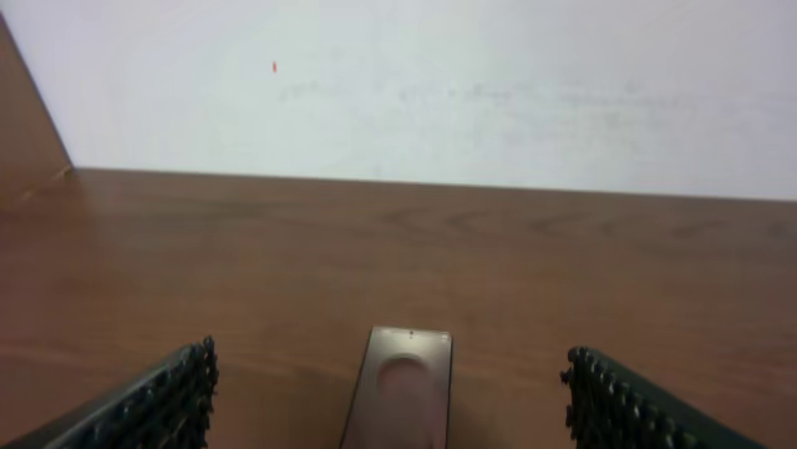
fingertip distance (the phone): 23.9cm
